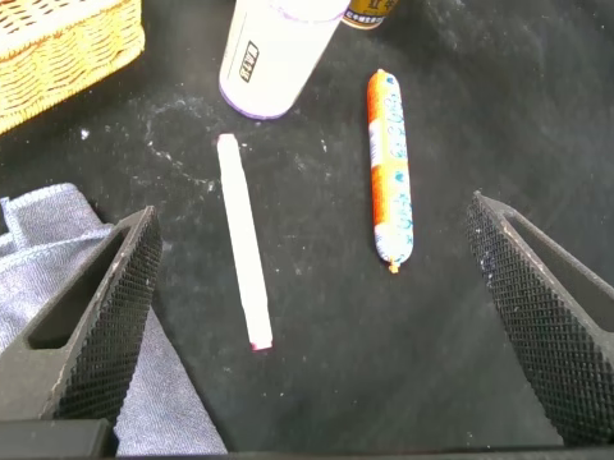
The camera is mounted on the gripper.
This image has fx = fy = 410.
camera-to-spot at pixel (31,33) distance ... 21 cm
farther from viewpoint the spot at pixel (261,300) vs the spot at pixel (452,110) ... The spot at pixel (452,110)
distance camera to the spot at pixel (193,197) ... 28 cm
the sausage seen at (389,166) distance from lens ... 32 cm
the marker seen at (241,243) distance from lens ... 28 cm
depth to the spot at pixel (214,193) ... 29 cm
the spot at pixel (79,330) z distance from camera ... 7 cm
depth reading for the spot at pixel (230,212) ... 29 cm
